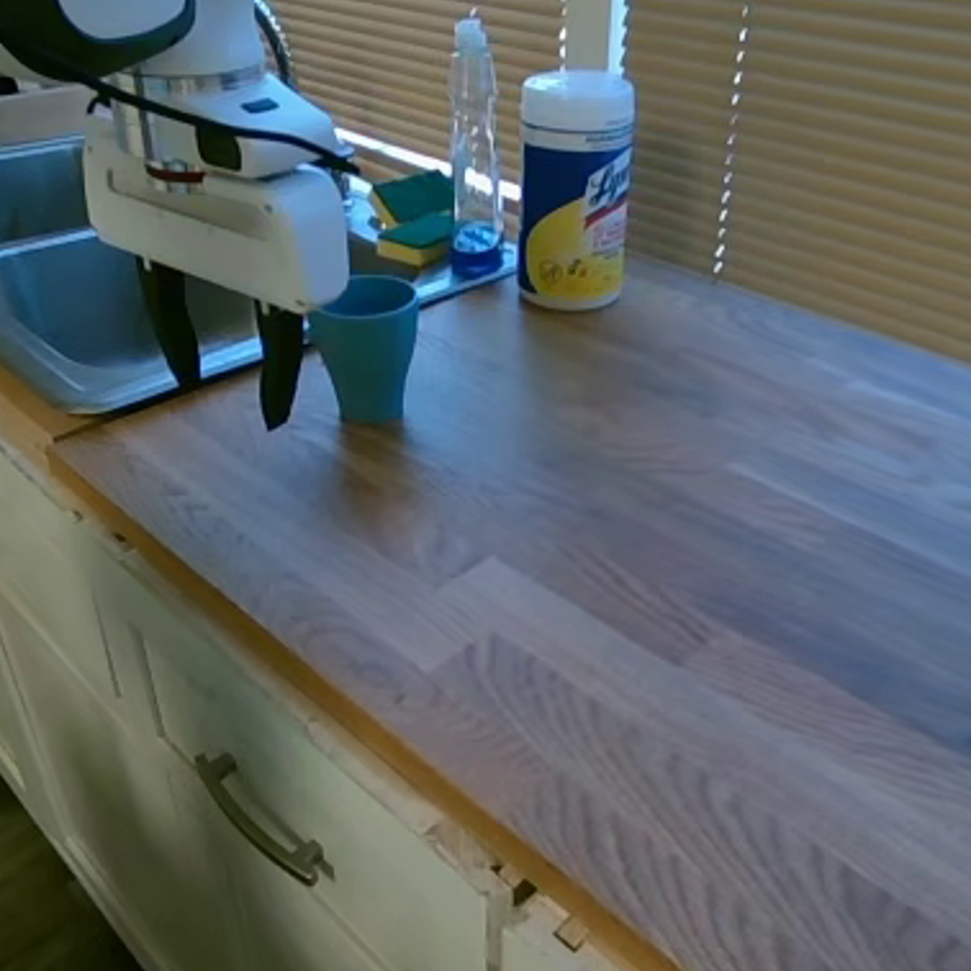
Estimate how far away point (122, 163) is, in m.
0.611
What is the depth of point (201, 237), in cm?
59.6
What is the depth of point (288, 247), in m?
0.548
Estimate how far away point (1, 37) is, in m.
0.440
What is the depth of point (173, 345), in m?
0.674
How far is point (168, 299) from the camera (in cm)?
65.8
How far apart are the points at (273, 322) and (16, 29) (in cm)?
20.9
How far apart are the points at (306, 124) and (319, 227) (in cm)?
5.5
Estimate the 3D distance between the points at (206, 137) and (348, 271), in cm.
10.3
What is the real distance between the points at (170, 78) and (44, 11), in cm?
9.7
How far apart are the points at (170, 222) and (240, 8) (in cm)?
13.5
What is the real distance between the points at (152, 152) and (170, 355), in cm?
16.5
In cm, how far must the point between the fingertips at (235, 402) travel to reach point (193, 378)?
4.1
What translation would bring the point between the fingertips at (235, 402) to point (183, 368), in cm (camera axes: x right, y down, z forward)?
-3.7, -2.3, 0.7
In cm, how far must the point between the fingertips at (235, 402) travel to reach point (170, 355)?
5.3
